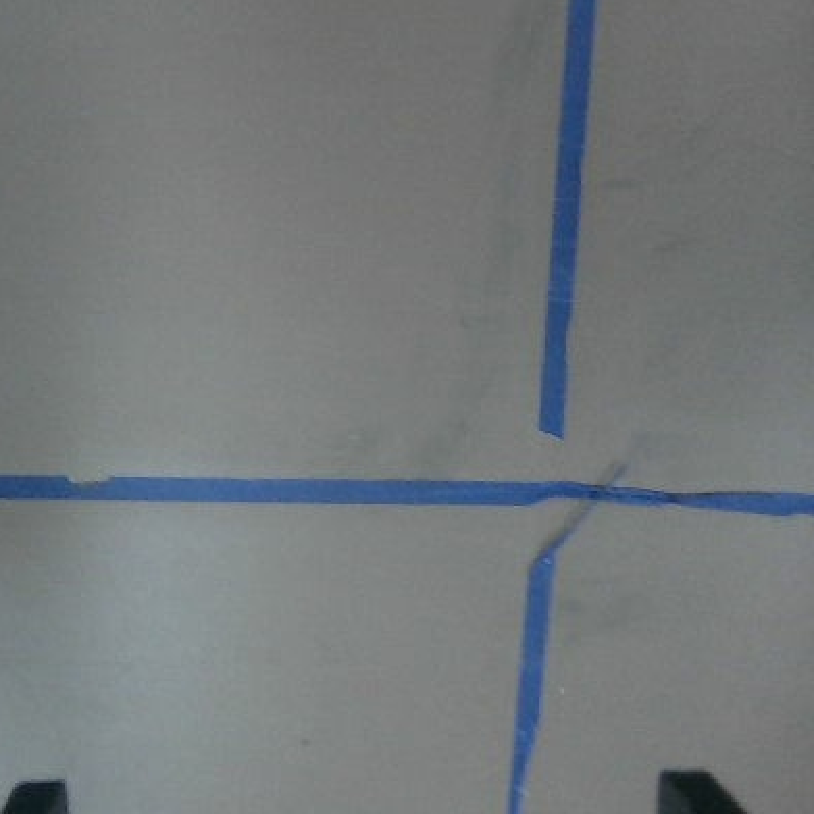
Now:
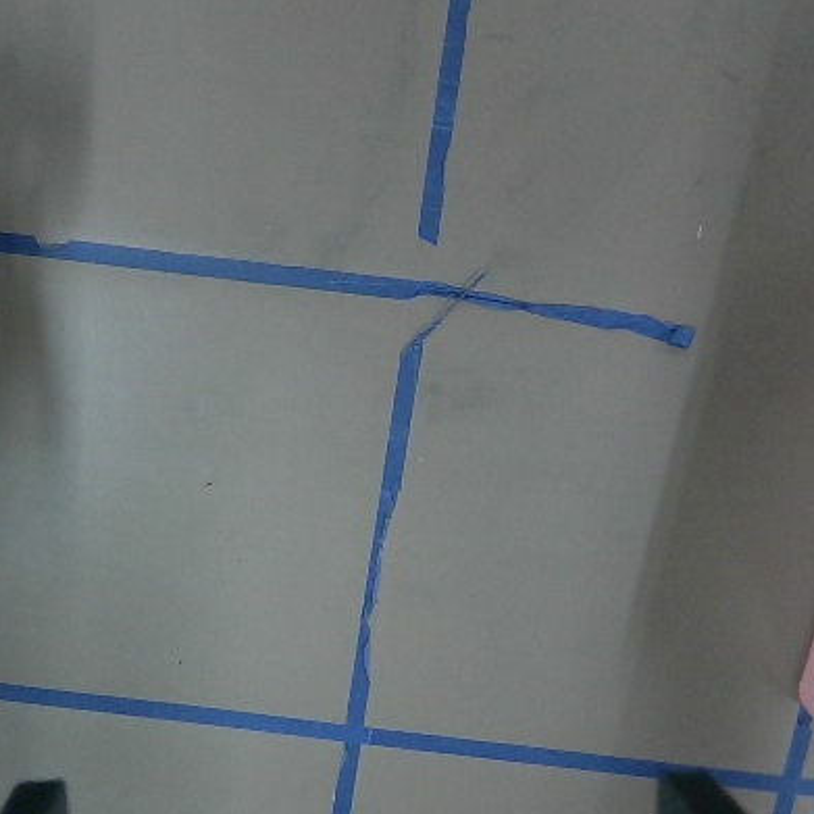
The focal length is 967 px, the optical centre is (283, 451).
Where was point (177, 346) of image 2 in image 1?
[254, 587]
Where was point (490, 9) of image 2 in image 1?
[607, 151]
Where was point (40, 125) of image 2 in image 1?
[61, 344]
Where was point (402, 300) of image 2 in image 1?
[525, 507]
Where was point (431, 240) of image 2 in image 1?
[556, 433]
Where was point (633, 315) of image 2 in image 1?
[809, 497]
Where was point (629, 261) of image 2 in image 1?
[800, 434]
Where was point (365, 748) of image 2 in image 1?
out of view
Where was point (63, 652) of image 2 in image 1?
out of view
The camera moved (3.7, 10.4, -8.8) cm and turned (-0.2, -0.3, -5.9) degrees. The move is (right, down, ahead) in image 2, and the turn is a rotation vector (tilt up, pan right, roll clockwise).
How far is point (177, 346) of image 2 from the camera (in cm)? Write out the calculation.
Same point in image 1: (254, 587)
Lens distortion: small
Corrected for the turn = (254, 587) rotated by (0.2, 0.3, 5.9) degrees = (245, 580)
Shift in y = 580 - 346 = 234 px
Pixels from centre = 580 - 451 = 129 px
Depth = (focal length * move down - pixels from centre * move ahead) / shift = (967 * 10.4 - 129 * (-8.8)) / 234 = (10056.8 - (-1135.2)) / 234 = 11192 / 234 = 47.8 cm
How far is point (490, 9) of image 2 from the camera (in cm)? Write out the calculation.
Same point in image 1: (607, 151)
Lens distortion: small
Corrected for the turn = (607, 151) rotated by (0.2, 0.3, 5.9) degrees = (642, 182)
Shift in y = 182 - 9 = 173 px
Pixels from centre = 182 - 451 = -269 px
Depth = (focal length * move down - pixels from centre * move ahead) / shift = (967 * 10.4 - (-269) * (-8.8)) / 173 = (10056.8 - 2367.2) / 173 = 7689.6 / 173 = 44.4 cm
